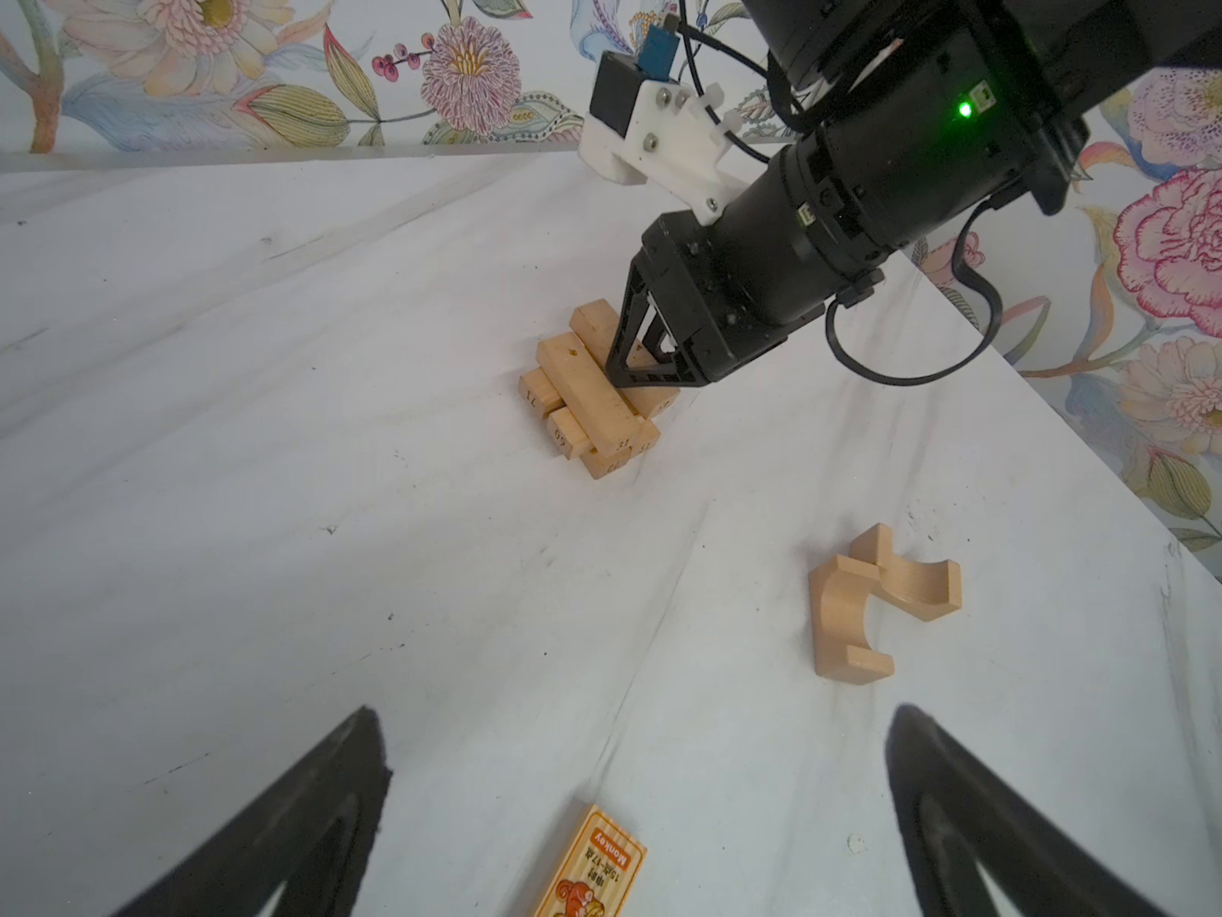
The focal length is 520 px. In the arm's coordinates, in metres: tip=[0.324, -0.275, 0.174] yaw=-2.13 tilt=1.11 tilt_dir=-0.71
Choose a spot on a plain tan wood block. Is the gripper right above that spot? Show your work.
Plain tan wood block: pixel (607, 418)
Spot straight below the gripper: (522, 800)
Offset right in the picture ≈ 0.022 m
Offset up in the picture ≈ 0.166 m
Picture right, in the arm's axes = (cos(yaw), sin(yaw)) = (cos(-2.13), sin(-2.13)) = (-0.531, -0.848)
Picture up, in the arm's axes = (-sin(yaw), cos(yaw)) = (0.848, -0.531)
Move = offset right × picture right + offset up × picture up = 0.022 × (-0.531, -0.848) + 0.166 × (0.848, -0.531) = (0.129, -0.107) m
New position = tip + move = (0.324, -0.275) + (0.129, -0.107) = (0.453, -0.382) m
Distance to move = √(0.129² + (-0.107)²) = 0.168 m
Lined up (within 0.02 m)? 0.168 ≥ 0.02, so no
